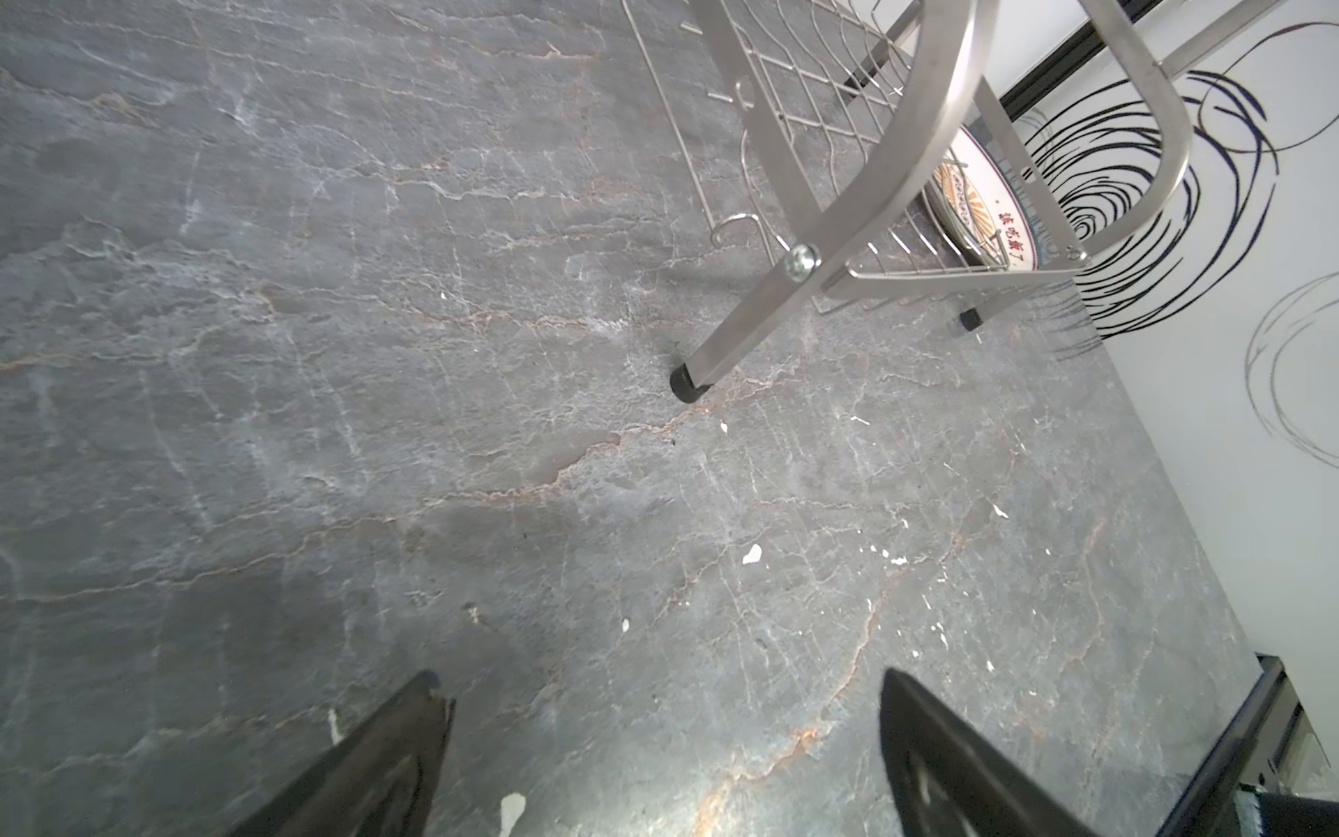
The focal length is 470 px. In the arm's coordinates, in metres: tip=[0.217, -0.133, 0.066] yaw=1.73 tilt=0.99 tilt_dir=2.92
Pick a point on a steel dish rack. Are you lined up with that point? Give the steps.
Steel dish rack: at (848, 222)
Where the gripper would land if lowered straight down: (558, 679)
Gap right in the picture ≈ 0.042 m
Gap up in the picture ≈ 0.109 m
Picture right, in the arm's axes = (cos(yaw), sin(yaw)) = (cos(1.73), sin(1.73)) = (-0.159, 0.987)
Picture up, in the arm's axes = (-sin(yaw), cos(yaw)) = (-0.987, -0.159)
Move = gap right · picture right + gap up · picture up = 0.042 · (-0.159, 0.987) + 0.109 · (-0.987, -0.159) = (-0.114, 0.024) m
Target = tip + move = (0.217, -0.133) + (-0.114, 0.024) = (0.103, -0.109) m
Length of the move = √((-0.114)² + 0.024²) = 0.116 m
Lined up (within 0.02 m)? 0.116 ≥ 0.02, so no
